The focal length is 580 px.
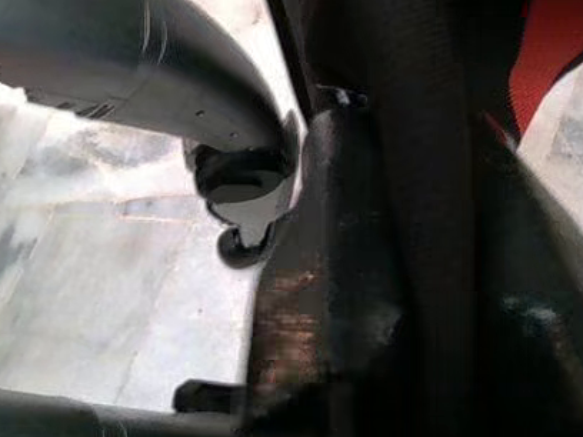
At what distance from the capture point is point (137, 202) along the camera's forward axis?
945mm

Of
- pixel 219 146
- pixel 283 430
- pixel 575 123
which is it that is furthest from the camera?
pixel 575 123

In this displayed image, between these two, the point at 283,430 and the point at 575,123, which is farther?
the point at 575,123

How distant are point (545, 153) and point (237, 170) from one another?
51.9 cm

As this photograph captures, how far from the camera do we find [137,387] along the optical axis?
0.867 metres

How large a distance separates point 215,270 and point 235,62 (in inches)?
19.82

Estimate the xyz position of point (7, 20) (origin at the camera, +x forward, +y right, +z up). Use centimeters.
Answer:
(29.0, -14.1, 9.9)

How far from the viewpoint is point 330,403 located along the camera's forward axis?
7.7 cm

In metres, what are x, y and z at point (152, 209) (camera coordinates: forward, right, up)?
(0.935, -0.219, 0.017)

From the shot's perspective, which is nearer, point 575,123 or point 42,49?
point 42,49

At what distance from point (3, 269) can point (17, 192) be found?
0.425 feet

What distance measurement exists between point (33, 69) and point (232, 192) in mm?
232

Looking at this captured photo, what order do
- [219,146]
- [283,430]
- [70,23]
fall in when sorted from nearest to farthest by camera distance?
1. [283,430]
2. [70,23]
3. [219,146]

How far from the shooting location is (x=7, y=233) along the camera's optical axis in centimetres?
99.0

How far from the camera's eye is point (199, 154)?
499 mm

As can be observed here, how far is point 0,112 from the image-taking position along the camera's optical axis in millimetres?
1057

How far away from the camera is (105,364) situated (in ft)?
2.916

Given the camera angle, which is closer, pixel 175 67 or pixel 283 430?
pixel 283 430

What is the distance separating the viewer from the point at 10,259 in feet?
3.205

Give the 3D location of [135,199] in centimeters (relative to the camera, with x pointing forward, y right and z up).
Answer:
(94.8, -25.0, 3.3)

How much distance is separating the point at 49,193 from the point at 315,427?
1.003m

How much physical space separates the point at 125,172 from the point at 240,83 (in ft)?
1.916

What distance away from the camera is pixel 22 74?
0.319m
